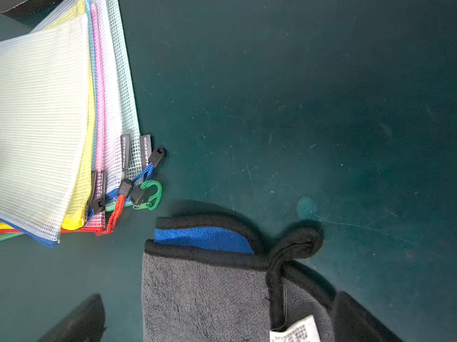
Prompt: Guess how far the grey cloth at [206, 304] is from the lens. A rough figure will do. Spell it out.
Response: two hundred five millimetres

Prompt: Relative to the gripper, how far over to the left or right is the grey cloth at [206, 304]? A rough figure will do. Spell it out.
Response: left: seven millimetres

